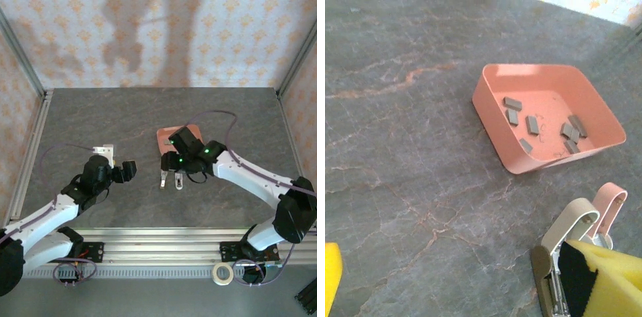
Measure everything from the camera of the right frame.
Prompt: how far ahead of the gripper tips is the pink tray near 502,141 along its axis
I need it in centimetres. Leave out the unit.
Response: 19.1

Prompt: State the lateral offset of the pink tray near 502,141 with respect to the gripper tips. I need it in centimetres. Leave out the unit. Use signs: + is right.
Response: 5.6

